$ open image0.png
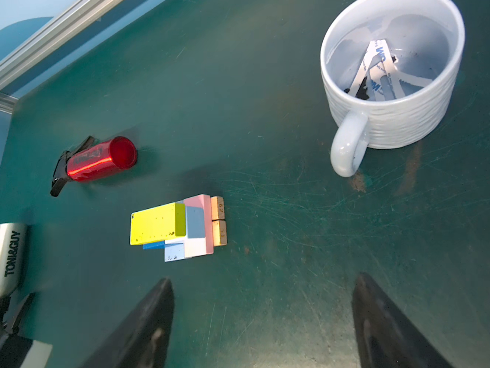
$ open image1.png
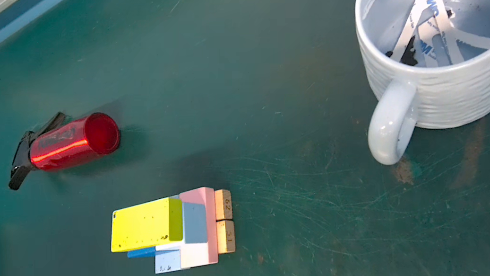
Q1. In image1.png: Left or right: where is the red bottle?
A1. left

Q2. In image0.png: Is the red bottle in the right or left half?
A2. left

